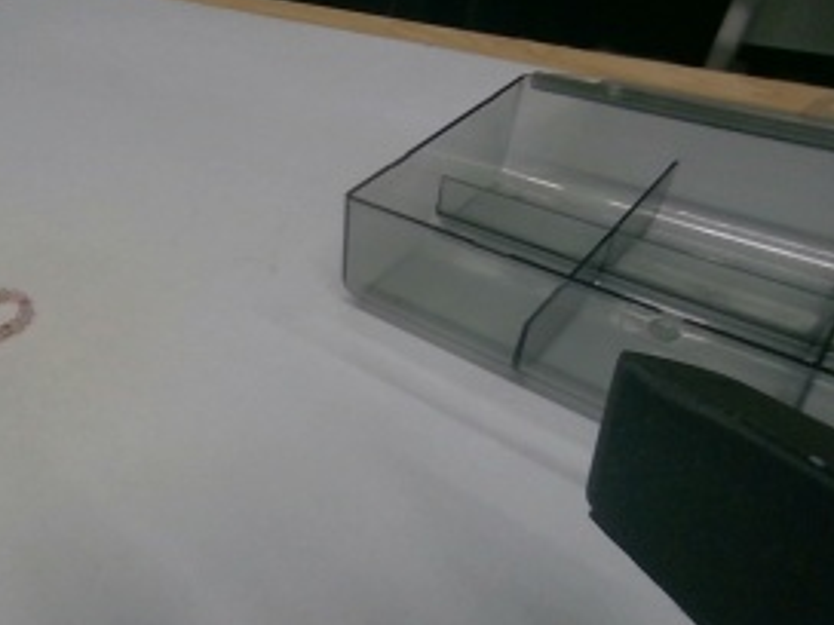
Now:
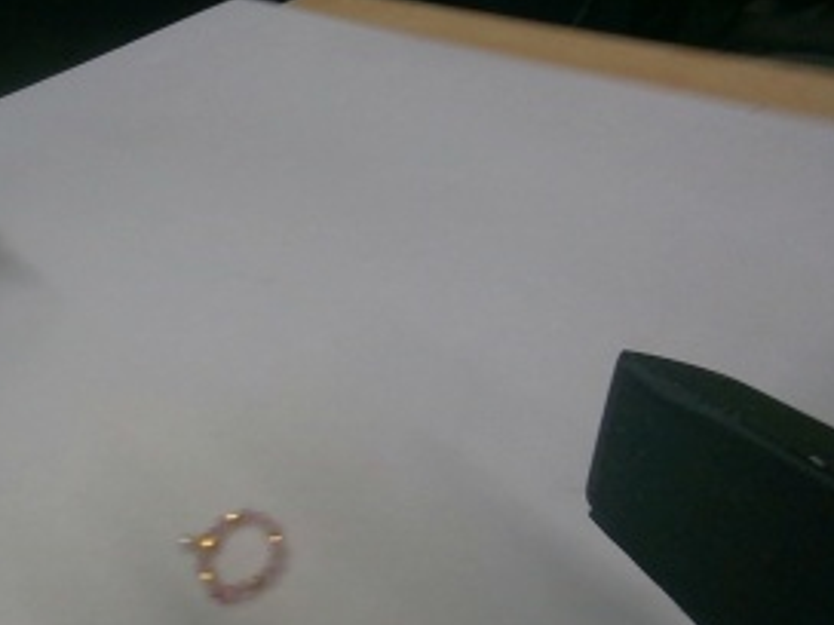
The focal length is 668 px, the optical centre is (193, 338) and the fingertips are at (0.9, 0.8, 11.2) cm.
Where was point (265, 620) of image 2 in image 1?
[10, 350]
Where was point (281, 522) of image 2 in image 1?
[31, 295]
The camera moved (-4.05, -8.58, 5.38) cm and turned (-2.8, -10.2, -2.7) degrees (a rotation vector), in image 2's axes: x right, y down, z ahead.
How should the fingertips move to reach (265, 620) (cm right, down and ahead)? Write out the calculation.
In image 1: (10, 350)
Lens distortion: small
With the camera's turn undone = (10, 350) rotated by (2.8, 10.2, 2.7) degrees = (133, 312)
Shift in y = 312 − 620 = -308 px
Pixels from centre = 312 − 338 = -26 px
Depth = (focal length × move down − pixels from centre × move ahead) ÷ shift = (668 × (-8.58) − (-26) × 5.38) ÷ (-308) = (-5731.44 − (-139.88)) ÷ (-308) = -5591.56 ÷ (-308) = 18.2 cm
Right of the camera = (x − centre x) × depth ÷ focal length = (265 − 193) × 18.2 ÷ 668 = 2.0 cm
Down from the camera = (y − centre y) × depth ÷ focal length = (620 − 338) × 18.2 ÷ 668 = 7.7 cm
From the fingertips = (right, down, depth) − fingertips = (2.0, 7.7, 18.2) − (0.9, 0.8, 11.2) = (1.1, 6.9, 7.0) cm
Between the fingers? no
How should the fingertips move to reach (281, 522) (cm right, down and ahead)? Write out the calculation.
In image 1: (31, 295)
Lens distortion: small
With the camera's turn undone = (31, 295) rotated by (2.8, 10.2, 2.7) degrees = (155, 259)
Shift in y = 259 − 522 = -263 px
Pixels from centre = 259 − 338 = -79 px
Depth = (focal length × move down − pixels from centre × move ahead) ÷ shift = (668 × (-8.58) − (-79) × 5.38) ÷ (-263) = (-5731.44 − (-425.02)) ÷ (-263) = -5306.42 ÷ (-263) = 20.2 cm
Right of the camera = (x − centre x) × depth ÷ focal length = (281 − 193) × 20.2 ÷ 668 = 2.7 cm
Down from the camera = (y − centre y) × depth ÷ focal length = (522 − 338) × 20.2 ÷ 668 = 5.6 cm
From the fingertips = (right, down, depth) − fingertips = (2.7, 5.6, 20.2) − (0.9, 0.8, 11.2) = (1.8, 4.8, 9.0) cm
Between the fingers? no
